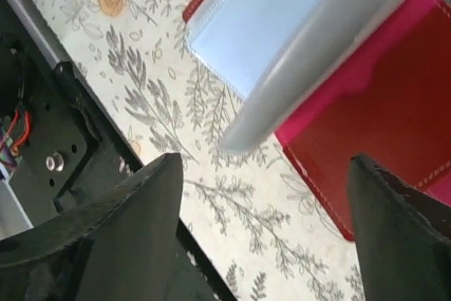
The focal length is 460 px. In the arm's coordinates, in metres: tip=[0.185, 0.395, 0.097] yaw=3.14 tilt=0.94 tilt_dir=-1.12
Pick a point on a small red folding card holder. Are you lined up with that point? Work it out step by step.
Small red folding card holder: at (420, 99)
Where the gripper would land if lowered vertically: (352, 134)
Error right in the image: about 0.031 m
Error up in the image: about 0.017 m
Image right, in the arm's axes = (cos(yaw), sin(yaw)) = (cos(3.14), sin(3.14)) = (-1.000, 0.002)
Image up, in the arm's axes = (-sin(yaw), cos(yaw)) = (-0.002, -1.000)
Move = error right * image right + error up * image up = 0.031 * (-1.000, 0.002) + 0.017 * (-0.002, -1.000) = (-0.031, -0.017) m
Goal = tip + move = (0.185, 0.395) + (-0.031, -0.017) = (0.154, 0.378) m
Distance to move = sqrt((-0.031)^2 + (-0.017)^2) = 0.035 m
Lined up (within 0.02 m)? 0.035 >= 0.02, so no
